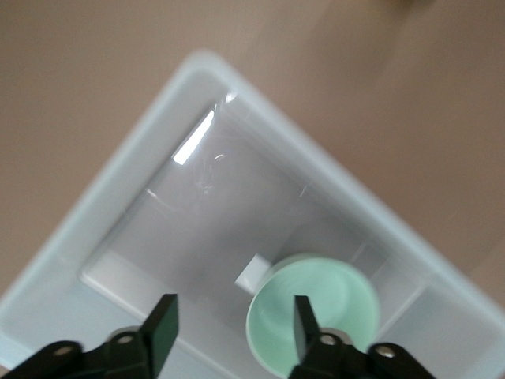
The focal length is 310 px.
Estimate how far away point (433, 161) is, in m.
0.30
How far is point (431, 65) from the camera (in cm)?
28.5
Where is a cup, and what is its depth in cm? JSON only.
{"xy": [344, 300], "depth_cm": 32.4}
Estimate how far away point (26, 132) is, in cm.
27.3
